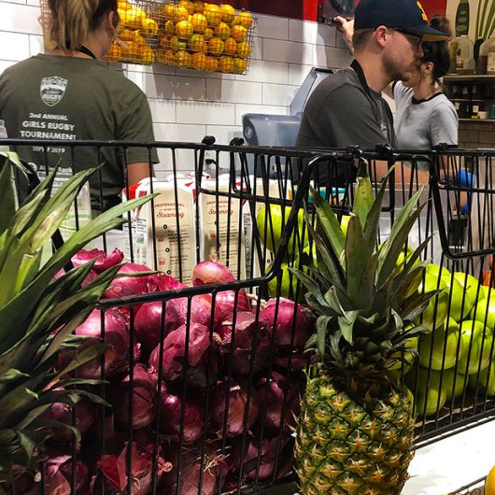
**Please estimate how far the man wearing baseball cap at (368, 74) lies from the navy blue baseball cap at (395, 14). (in m)**
approximately 0.19 m

